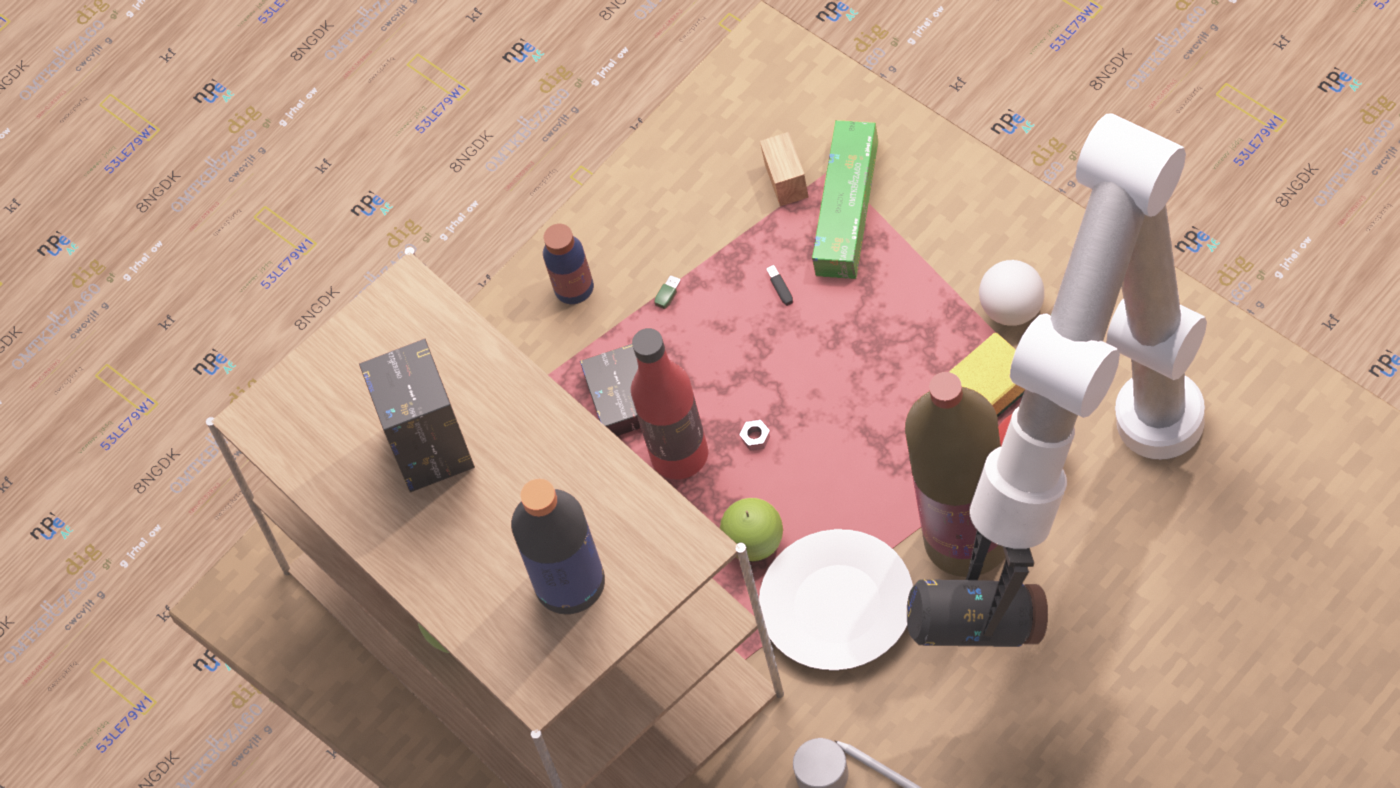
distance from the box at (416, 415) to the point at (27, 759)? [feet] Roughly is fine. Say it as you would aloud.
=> four feet
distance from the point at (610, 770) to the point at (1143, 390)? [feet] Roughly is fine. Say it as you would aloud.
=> two feet
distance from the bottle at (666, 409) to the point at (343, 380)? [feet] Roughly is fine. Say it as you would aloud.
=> one foot
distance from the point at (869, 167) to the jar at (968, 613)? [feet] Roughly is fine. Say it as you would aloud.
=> two feet
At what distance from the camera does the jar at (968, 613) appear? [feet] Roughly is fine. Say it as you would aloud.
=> eleven feet
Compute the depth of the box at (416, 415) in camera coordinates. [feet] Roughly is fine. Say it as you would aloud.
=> eleven feet
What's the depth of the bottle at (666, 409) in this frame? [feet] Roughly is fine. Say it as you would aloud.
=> twelve feet
